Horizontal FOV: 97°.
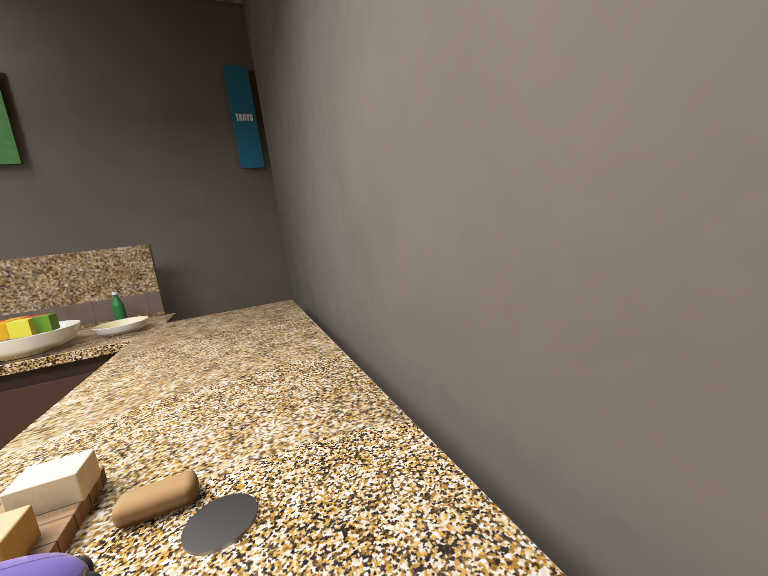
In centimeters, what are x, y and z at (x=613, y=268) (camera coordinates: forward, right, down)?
(34.6, 23.5, -2.0)

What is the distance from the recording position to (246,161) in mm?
2774

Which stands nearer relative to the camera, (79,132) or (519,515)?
(519,515)

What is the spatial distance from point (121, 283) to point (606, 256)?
8.894ft

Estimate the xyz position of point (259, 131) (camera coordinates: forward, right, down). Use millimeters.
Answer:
(2826, -1041, -1308)

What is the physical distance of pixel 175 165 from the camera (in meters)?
2.624

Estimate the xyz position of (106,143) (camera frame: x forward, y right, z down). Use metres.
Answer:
(2.449, -2.010, -1.047)

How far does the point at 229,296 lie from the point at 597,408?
2.928 m

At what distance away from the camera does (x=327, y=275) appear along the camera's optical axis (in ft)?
5.188

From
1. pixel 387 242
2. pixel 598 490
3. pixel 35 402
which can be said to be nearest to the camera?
pixel 598 490

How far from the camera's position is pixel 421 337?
0.783 metres

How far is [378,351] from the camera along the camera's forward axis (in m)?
1.088

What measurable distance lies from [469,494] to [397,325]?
47.3 cm

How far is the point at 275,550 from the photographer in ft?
1.410

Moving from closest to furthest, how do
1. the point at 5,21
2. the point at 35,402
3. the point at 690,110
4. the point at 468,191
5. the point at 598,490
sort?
1. the point at 690,110
2. the point at 598,490
3. the point at 468,191
4. the point at 35,402
5. the point at 5,21

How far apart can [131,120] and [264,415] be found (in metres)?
2.789

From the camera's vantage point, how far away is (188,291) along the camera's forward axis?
2.748 metres

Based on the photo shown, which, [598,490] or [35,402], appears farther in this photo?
[35,402]

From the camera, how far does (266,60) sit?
2.100m

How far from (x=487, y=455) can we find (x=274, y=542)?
14.84 inches

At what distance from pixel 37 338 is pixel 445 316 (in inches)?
76.91

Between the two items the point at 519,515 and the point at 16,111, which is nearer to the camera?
the point at 519,515

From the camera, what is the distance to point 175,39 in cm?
254.2
